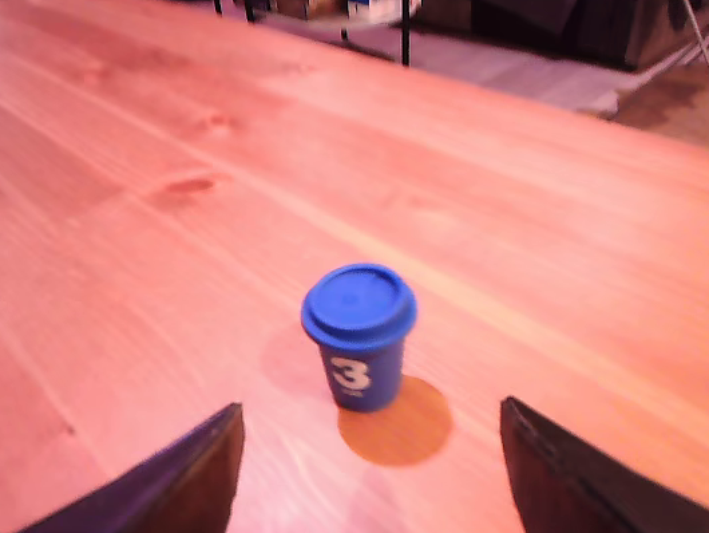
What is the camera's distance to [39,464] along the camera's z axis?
7.62 inches

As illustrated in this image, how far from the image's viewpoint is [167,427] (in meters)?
0.20

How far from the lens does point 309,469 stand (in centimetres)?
18.6

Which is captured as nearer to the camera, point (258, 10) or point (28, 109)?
point (28, 109)

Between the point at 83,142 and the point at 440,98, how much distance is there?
0.23 metres

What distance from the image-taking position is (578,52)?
7.590 ft

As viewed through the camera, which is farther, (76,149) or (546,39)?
(546,39)

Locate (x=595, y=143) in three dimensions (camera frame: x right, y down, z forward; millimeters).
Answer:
(134, -68, 342)

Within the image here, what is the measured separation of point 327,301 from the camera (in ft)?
0.61

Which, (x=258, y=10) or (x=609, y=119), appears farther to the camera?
(x=258, y=10)

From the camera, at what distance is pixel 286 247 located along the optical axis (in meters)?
0.28

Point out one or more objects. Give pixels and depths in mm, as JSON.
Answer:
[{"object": "coffee capsule", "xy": [357, 340], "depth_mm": 176}]

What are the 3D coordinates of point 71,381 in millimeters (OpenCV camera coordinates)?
(-105, 43, 222)

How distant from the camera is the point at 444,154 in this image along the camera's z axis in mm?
345

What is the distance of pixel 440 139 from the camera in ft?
1.18

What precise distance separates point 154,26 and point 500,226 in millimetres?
459

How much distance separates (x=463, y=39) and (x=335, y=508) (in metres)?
2.76

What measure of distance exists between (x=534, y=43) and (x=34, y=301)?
2.49 metres
